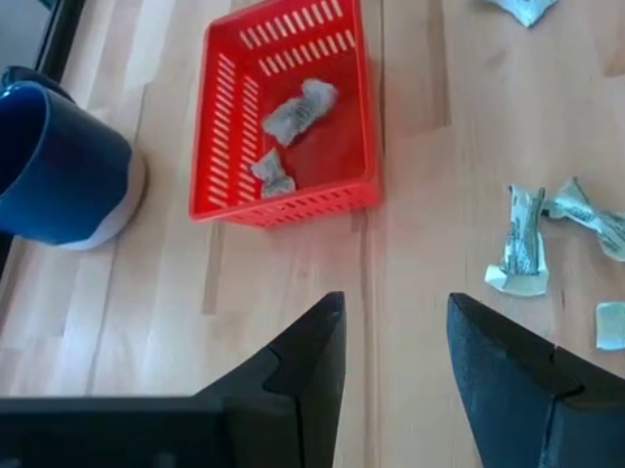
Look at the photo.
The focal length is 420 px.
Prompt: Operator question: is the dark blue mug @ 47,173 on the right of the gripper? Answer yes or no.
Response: No.

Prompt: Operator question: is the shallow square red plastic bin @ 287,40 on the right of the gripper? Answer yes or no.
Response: No.

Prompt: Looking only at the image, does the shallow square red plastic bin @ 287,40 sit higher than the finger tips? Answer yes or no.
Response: Yes.

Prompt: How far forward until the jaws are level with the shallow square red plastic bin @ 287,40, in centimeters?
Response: 23.1 centimeters.

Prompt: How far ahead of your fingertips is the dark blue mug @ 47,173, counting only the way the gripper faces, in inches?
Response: 6.7 inches.

